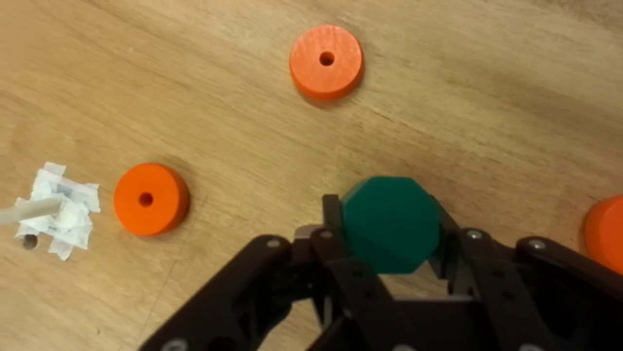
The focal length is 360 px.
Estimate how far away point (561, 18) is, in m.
0.174
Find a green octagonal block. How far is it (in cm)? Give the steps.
Location: (391, 228)
Opposite edges: (355, 186), (427, 259)
Apparent size = √((427 − 355)² + (259 − 186)²) = 103 px
Real size ≈ 4.0 cm
Distance = focal length × real size ÷ apparent size = 360 × 4.0 ÷ 103 = 14.0 cm
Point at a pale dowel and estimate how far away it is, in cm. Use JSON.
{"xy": [29, 210], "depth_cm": 17.4}
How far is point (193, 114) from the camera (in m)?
0.190
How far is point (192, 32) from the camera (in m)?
0.194
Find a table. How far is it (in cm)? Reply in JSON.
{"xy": [233, 107], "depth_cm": 18.8}
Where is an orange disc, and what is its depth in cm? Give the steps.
Location: (160, 203)
Opposite edges: (113, 199), (190, 199)
Apparent size = 190 − 113 = 77 px
Real size ≈ 3.7 cm
Distance = focal length × real size ÷ apparent size = 360 × 3.7 ÷ 77 = 17.3 cm
